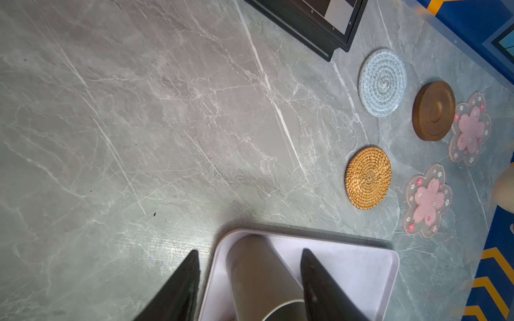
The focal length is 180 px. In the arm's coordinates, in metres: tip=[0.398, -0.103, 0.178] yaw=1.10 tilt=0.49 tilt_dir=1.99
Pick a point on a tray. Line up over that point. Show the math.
Tray: at (361, 266)
Going straight down, the gripper lands at: (214, 185)
Gap right in the image ≈ 0.278 m
Gap up in the image ≈ -0.172 m
Image right, in the arm's axes = (cos(yaw), sin(yaw)) = (cos(1.10), sin(1.10)) = (0.454, 0.891)
Image up, in the arm's axes = (-sin(yaw), cos(yaw)) = (-0.891, 0.454)
Move = gap right * image right + gap up * image up = 0.278 * (0.454, 0.891) + (-0.172) * (-0.891, 0.454) = (0.279, 0.170) m
Goal = tip + move = (0.398, -0.103) + (0.279, 0.170) = (0.677, 0.067) m
Length of the move = sqrt(0.279^2 + 0.170^2) = 0.327 m
Lined up to begin with (within 0.02 m)? 0.327 >= 0.02, so no
